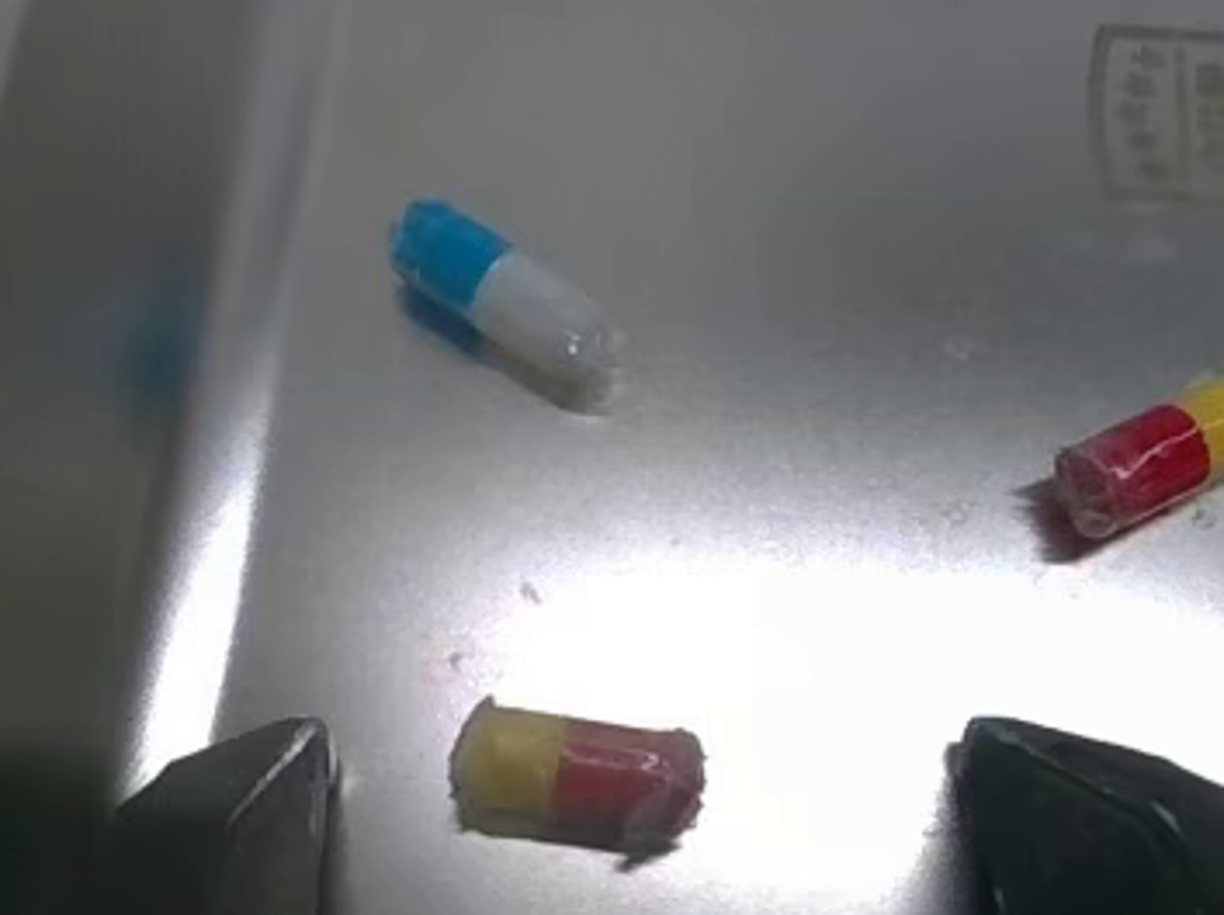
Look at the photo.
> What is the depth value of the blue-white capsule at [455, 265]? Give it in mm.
115 millimetres
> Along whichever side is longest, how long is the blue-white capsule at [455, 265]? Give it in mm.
23 millimetres
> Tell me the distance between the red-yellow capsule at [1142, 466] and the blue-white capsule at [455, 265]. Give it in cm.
5.8 centimetres
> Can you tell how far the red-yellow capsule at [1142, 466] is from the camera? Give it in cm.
10.6 centimetres
